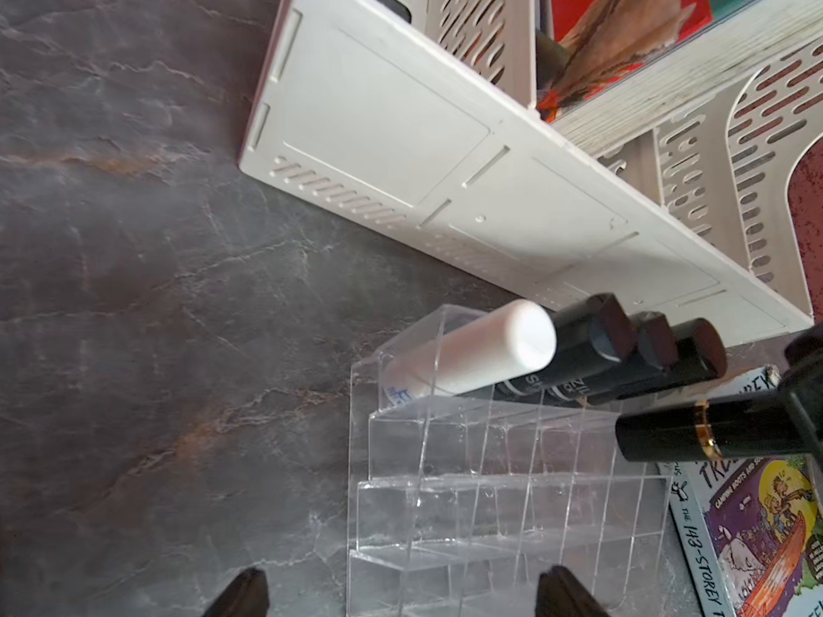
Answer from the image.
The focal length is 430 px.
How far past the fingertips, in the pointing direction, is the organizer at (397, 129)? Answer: 10.7 centimetres.
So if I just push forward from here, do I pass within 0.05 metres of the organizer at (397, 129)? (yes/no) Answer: No.
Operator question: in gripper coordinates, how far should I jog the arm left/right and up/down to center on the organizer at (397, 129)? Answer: Left 0.2 centimetres and up 8.5 centimetres.
